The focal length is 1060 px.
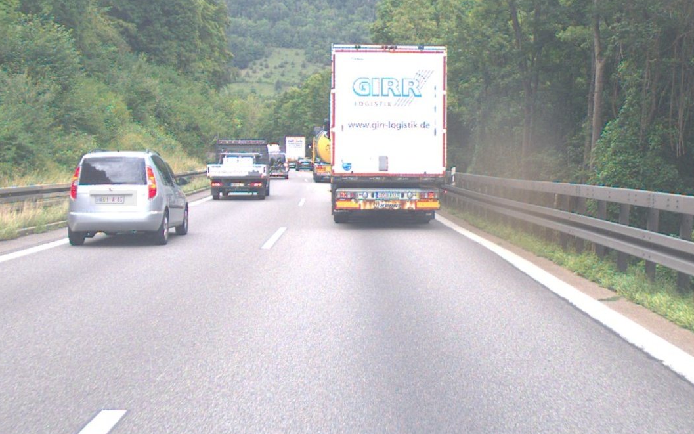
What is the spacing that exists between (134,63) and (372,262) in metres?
62.1

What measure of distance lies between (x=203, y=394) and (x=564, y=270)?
8530 mm

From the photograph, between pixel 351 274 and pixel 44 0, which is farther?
pixel 44 0

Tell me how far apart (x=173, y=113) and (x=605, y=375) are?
2453 inches

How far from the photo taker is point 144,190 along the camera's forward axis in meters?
17.6

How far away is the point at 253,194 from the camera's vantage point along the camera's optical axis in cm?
4007

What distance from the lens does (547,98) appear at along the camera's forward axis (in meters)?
43.5

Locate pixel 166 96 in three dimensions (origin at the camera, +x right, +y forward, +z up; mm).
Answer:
(-12017, 71033, 7694)

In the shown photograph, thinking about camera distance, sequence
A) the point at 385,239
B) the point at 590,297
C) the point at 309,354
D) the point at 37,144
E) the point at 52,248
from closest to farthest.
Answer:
the point at 309,354 → the point at 590,297 → the point at 52,248 → the point at 385,239 → the point at 37,144

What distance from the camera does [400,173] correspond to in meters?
22.7

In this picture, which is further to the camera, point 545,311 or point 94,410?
point 545,311

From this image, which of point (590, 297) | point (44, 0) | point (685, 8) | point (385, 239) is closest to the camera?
point (590, 297)

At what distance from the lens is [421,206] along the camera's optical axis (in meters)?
23.0

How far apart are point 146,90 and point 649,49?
3844cm

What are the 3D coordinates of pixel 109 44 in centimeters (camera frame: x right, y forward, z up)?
(-1617, 7262, 1119)

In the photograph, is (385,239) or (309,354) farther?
(385,239)

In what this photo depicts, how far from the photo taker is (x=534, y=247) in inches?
701

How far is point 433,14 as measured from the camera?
253 feet

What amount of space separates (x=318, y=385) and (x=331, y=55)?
15.7 meters

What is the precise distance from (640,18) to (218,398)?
2460 cm

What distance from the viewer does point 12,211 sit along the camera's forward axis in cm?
2151

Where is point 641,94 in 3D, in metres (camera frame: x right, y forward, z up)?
(7.95, 28.22, 3.16)

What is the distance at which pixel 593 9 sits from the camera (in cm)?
3175
